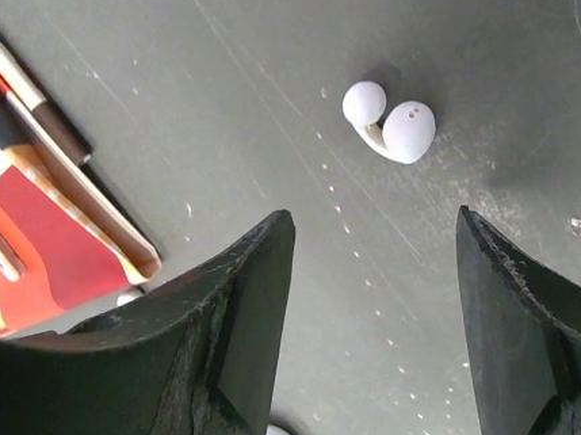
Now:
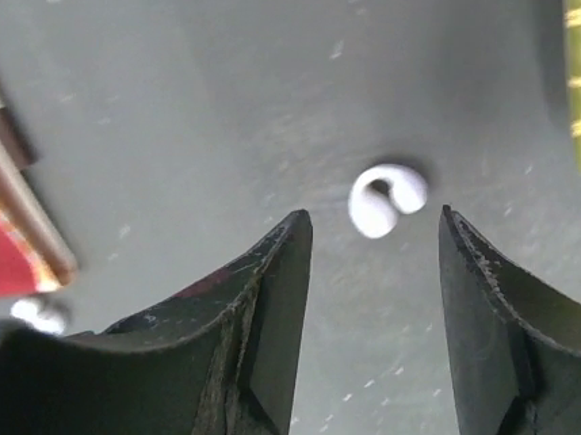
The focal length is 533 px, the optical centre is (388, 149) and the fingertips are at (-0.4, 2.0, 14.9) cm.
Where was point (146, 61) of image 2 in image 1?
[152, 9]
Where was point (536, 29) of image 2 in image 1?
out of view
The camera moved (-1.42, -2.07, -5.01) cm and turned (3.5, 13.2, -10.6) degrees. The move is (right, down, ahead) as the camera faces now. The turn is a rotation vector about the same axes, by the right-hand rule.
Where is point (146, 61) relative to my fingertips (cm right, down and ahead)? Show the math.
Same point in image 1: (152, 9)
Lens distortion: small
With the camera's turn undone = (152, 9) rotated by (-3.5, -13.2, 10.6) degrees = (25, -31)
Shift in x = 25 - 146 = -121 px
Pixels from centre = 25 - 388 = -363 px
Depth = (focal length * move right - pixels from centre * move ahead) / shift = (533 * (-1.42) - (-363) * (-5.01)) / (-121) = (-756.86 - 1818.63) / (-121) = -2575.49 / (-121) = 21.3 cm
Right of the camera = (x - centre x) * depth / focal length = (146 - 388) * 21.3 / 533 = -9.7 cm
Down from the camera = (y - centre y) * depth / focal length = (61 - 149) * 21.3 / 533 = -3.5 cm
From the fingertips = (right, down, depth) - fingertips = (-9.7, -3.5, 21.3) - (-0.4, 2.0, 14.9) = (-9.3, -5.5, 6.4) cm
Between the fingers? no
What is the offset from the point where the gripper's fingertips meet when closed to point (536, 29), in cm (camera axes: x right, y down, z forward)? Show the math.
Same point in image 1: out of view, so can't triangulate
Depth by eye: about 16.4 cm
Right of the camera = (x - centre x) * depth / focal length = (536 - 388) * 16.4 / 533 = 4.6 cm
Down from the camera = (y - centre y) * depth / focal length = (29 - 149) * 16.4 / 533 = -3.7 cm
From the fingertips = (right, down, depth) - fingertips = (4.6, -3.7, 16.4) - (-0.4, 2.0, 14.9) = (5.0, -5.7, 1.5) cm
Between the fingers? no
